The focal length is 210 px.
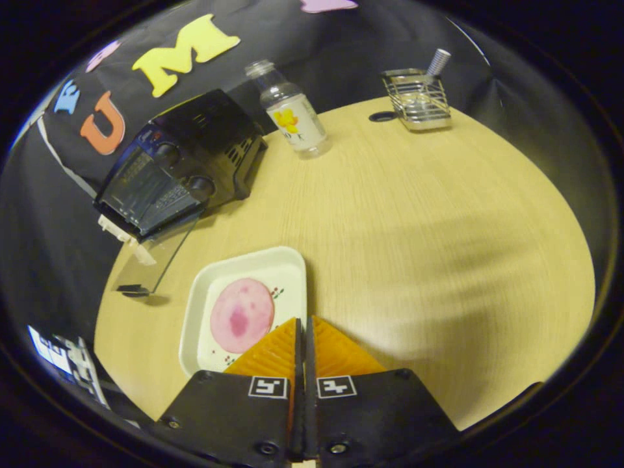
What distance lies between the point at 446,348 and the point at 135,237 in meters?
0.600

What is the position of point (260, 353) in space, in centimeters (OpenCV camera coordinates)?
(-2.7, 7.2, 9.1)

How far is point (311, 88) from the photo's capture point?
43.8 centimetres

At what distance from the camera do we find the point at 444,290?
0.385 feet

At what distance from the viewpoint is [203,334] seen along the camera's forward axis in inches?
6.88

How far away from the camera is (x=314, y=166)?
27.9 centimetres

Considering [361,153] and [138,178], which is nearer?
[361,153]

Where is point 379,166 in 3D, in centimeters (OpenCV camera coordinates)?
(8.0, -9.0, 22.4)

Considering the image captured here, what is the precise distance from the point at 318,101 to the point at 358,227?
0.507 meters

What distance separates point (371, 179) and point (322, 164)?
3.47 inches

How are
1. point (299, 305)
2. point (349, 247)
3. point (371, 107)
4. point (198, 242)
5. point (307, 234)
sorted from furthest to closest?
point (371, 107), point (198, 242), point (307, 234), point (349, 247), point (299, 305)

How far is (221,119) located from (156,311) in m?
0.381

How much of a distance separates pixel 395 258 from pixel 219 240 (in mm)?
227

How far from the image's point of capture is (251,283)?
0.622 feet

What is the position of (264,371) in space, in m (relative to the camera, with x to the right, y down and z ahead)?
(-0.021, 0.072, 0.075)

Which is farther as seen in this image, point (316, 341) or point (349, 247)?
point (349, 247)

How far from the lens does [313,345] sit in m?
0.101

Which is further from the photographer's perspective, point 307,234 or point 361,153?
point 361,153

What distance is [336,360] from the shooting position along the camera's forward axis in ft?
0.278

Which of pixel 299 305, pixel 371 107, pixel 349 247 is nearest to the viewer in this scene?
pixel 299 305

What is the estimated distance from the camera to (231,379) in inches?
2.28

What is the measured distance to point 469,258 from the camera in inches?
4.73

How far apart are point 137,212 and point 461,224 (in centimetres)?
61.3
